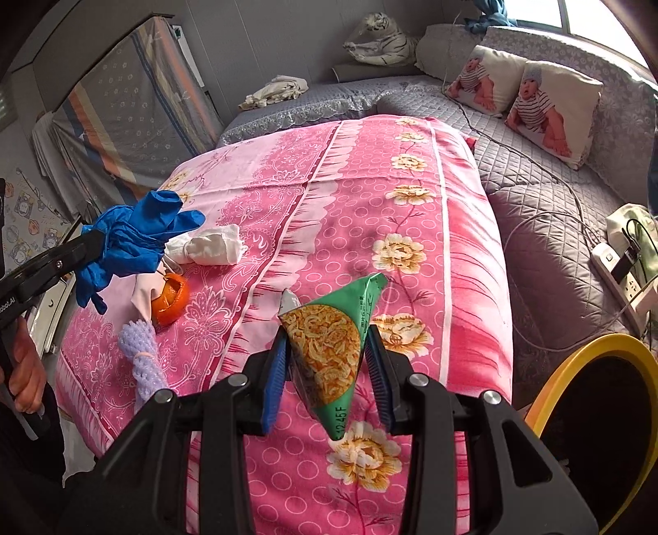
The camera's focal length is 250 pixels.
Q1. How much distance separates the camera from the point at 423,70? Answer in m. Leave out the unit.
A1. 1.443

Q2. Of the point at 407,238 and the point at 321,325, which sits deeper in the scene?
A2. point at 407,238

Q3. Looking at this photo, what's the depth of the point at 226,156? Answer in m. Leave out the unit.
A3. 0.526

Q4. How far off is the point at 293,127 from whoever took this picture? Answer in m. Leave out the unit.
A4. 1.253

Q5. i need the depth for the point at 453,347
Answer in m. Leave out the unit.
A5. 0.163

Q6. How far does the point at 485,241 lie from the point of view of this shot? Answer in m. Leave out the unit.
A6. 0.248

